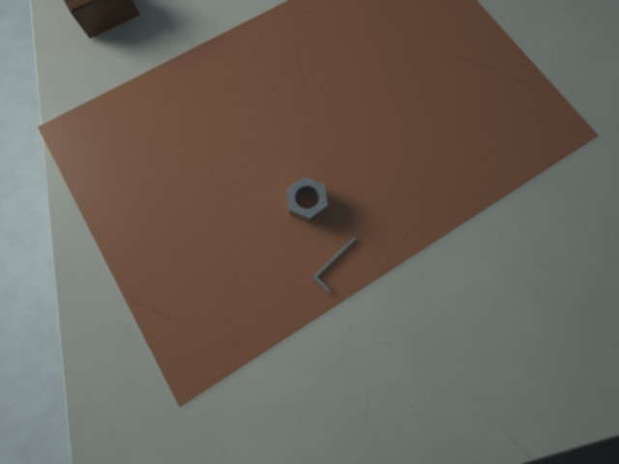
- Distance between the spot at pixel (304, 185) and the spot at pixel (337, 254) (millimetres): 52
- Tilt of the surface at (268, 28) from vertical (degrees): 90
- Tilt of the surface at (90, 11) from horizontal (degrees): 90
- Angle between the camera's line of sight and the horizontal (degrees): 75
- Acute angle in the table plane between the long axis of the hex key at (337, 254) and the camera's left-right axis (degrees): 44
